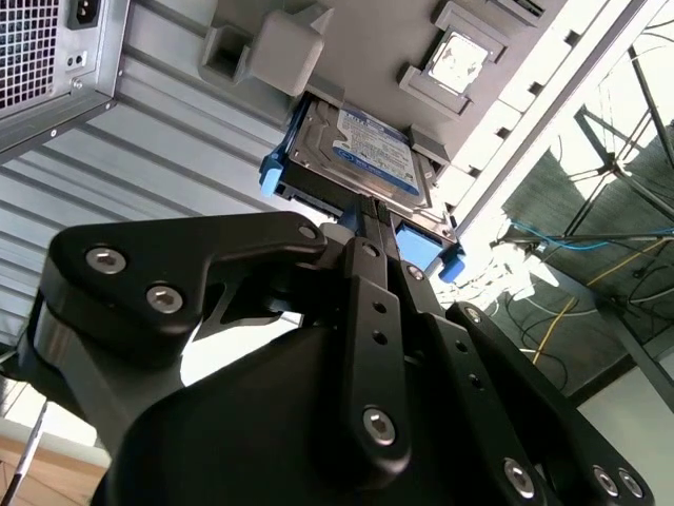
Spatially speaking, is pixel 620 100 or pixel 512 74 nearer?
pixel 512 74

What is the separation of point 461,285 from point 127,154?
1.270m

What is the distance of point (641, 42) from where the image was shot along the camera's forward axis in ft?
3.388

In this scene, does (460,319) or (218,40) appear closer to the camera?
(460,319)

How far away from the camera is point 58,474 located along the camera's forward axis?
2.882 feet

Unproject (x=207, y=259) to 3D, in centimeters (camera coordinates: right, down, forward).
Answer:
(-2.6, 0.2, 8.4)

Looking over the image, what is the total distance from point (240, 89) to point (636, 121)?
4.041ft

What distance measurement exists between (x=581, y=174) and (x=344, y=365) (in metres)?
1.386

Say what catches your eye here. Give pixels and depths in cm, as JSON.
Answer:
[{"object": "disk", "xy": [364, 153], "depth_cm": 25.6}, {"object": "grey holder", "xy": [315, 33], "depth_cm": 18.6}]

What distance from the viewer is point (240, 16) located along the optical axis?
305mm

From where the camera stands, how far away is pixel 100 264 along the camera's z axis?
2.77 inches

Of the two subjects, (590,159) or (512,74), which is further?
(590,159)

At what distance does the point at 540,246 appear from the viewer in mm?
1311

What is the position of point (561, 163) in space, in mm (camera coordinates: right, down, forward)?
(665, -256, 1215)

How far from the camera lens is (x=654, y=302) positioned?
56.04 inches

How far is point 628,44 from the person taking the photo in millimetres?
305

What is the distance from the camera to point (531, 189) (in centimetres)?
126.0

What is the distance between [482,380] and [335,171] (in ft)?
0.494
